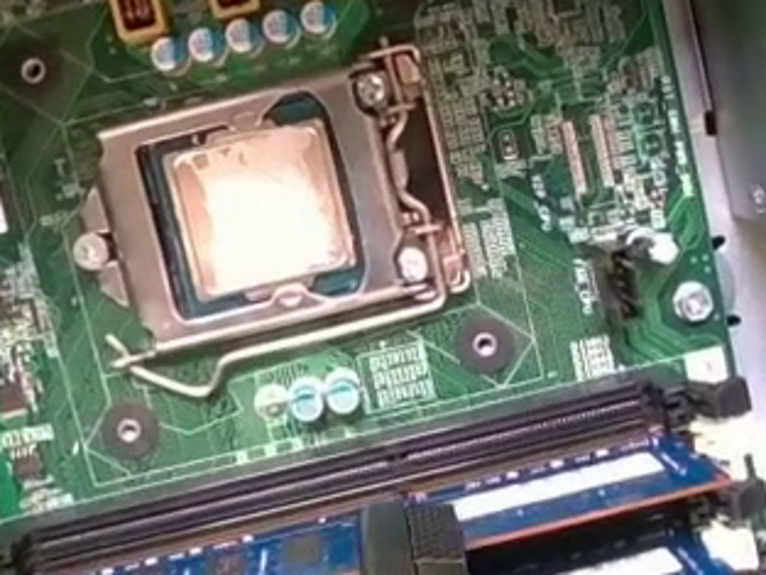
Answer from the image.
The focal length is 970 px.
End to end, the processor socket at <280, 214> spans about 7.3 centimeters.
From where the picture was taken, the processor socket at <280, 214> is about 19.0 centimeters away.
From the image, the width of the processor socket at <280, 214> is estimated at 5.0 centimeters.
